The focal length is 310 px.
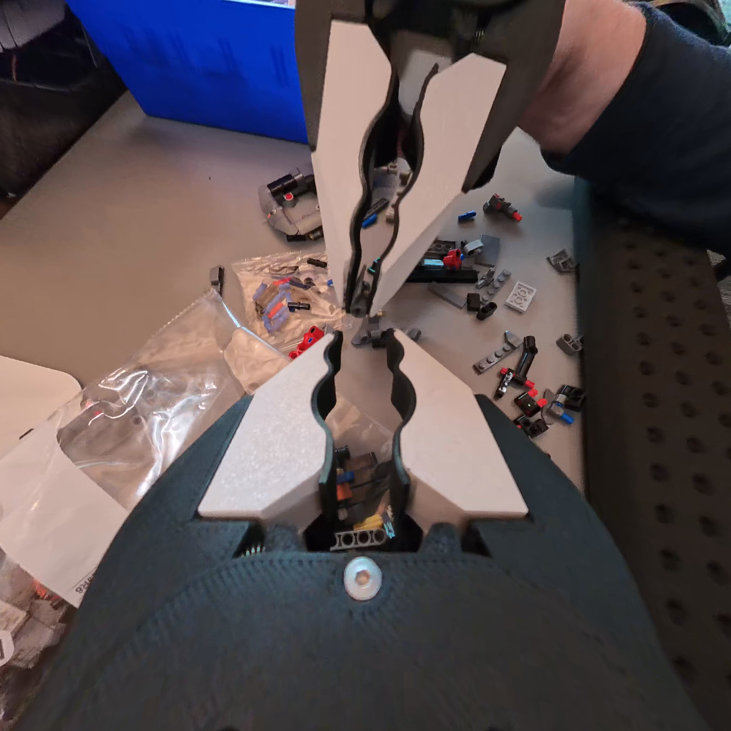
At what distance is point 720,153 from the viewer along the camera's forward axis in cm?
20.0

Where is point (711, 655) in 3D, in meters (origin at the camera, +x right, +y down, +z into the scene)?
(0.158, 0.133, 0.140)

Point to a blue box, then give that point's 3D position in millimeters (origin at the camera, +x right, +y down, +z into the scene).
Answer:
[205,63], at (-141, -267, 271)

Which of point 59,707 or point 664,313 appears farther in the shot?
point 664,313

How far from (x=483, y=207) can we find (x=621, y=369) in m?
0.181

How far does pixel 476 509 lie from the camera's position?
63 millimetres

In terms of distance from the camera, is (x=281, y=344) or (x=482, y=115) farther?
(x=281, y=344)

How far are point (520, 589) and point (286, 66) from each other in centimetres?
36.6

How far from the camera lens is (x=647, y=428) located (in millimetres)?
181

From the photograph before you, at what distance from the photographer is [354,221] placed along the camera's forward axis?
0.129 metres

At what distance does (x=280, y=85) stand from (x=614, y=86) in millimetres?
255

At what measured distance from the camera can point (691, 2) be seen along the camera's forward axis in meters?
0.228

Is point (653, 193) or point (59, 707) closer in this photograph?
point (59, 707)

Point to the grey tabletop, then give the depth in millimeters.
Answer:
[118,221], 276 millimeters

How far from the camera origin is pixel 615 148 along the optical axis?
215 mm

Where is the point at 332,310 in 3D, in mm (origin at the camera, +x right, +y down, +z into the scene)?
(-25, -42, 235)

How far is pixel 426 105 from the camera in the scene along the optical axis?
0.374 feet

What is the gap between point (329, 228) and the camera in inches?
5.30

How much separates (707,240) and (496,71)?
25.6 centimetres
